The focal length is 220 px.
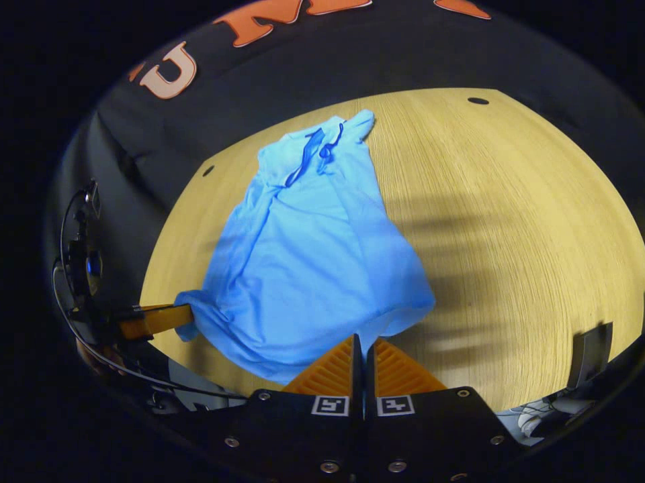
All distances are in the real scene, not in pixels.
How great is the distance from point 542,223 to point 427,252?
0.476 feet

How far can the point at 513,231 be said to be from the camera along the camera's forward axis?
0.507 feet

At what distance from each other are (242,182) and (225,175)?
132 millimetres

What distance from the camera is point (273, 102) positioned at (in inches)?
19.78

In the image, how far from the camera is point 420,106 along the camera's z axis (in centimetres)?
34.5

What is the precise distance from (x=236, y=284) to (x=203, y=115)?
664mm

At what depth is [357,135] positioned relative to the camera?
326mm

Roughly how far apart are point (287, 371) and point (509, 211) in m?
0.299

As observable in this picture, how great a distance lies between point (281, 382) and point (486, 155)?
0.400 metres

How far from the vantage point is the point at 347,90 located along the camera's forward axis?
457mm

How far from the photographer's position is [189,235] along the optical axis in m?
0.427

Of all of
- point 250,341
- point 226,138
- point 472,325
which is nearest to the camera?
point 472,325

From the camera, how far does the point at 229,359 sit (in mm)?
216

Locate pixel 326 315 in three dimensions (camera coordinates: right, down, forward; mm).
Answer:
(2, 80, 195)

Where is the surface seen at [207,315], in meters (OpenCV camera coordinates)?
(-0.152, 0.103, 0.233)

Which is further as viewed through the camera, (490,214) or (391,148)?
(391,148)

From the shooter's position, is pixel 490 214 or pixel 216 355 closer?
pixel 490 214

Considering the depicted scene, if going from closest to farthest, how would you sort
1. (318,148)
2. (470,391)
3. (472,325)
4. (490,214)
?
1. (470,391)
2. (472,325)
3. (490,214)
4. (318,148)

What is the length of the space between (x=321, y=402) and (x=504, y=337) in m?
0.163

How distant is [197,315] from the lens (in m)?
0.234

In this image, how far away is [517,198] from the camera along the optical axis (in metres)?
0.167

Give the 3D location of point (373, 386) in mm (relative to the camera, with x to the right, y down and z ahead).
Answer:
(20, 76, 77)

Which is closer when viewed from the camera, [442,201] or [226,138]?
[442,201]
